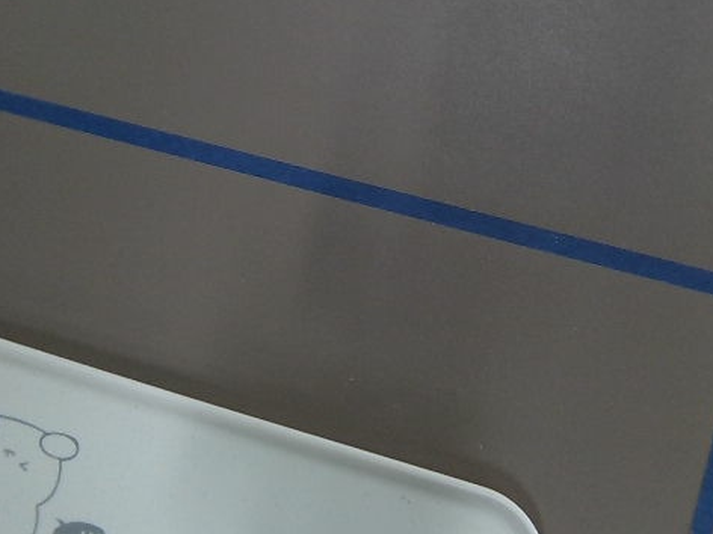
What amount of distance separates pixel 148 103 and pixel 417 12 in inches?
5.38

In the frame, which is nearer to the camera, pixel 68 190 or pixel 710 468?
pixel 710 468

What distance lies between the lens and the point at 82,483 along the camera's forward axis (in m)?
0.33

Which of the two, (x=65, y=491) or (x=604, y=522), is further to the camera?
(x=65, y=491)

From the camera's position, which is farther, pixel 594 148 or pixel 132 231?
pixel 132 231

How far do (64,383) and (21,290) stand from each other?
0.05 m

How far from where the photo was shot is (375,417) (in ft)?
1.04

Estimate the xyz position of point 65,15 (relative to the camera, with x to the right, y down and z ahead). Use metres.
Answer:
(-0.144, -0.125, 0.355)

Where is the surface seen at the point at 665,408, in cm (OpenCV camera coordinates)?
(13.7, 6.3, 30.3)

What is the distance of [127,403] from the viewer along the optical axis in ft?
1.08

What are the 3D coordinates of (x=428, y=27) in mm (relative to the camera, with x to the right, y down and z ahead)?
(34, -113, 332)

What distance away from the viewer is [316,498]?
315 mm

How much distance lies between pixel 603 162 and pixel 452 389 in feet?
0.41

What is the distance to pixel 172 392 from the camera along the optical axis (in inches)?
12.96

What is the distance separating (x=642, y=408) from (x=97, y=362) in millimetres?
254

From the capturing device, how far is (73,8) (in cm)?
35.5

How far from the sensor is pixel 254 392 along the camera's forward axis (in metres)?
0.33

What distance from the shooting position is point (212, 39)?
345 mm

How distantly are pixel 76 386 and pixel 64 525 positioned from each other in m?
0.07

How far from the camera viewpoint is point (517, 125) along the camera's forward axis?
32.3 cm

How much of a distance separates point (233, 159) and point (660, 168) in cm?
19.8
